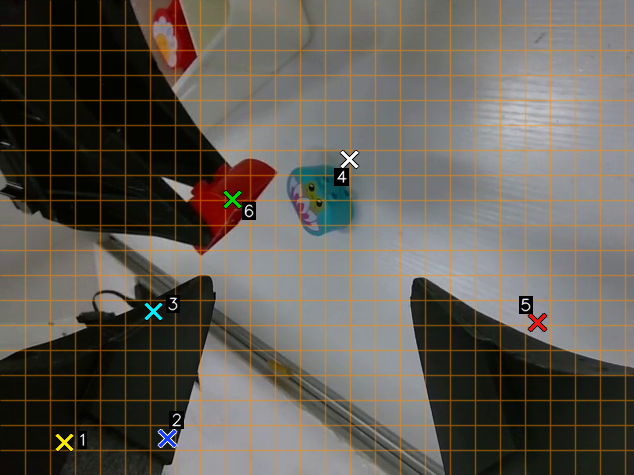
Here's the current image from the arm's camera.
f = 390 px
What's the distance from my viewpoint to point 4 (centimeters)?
33.8 centimeters
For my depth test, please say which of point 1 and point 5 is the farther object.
Point 5
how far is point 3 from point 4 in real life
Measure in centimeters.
25.8 centimeters
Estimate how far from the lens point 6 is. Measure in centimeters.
17.6 centimeters
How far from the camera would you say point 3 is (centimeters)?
10.4 centimeters
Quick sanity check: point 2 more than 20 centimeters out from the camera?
No
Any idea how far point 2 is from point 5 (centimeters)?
24.1 centimeters
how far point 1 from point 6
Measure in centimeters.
12.1 centimeters
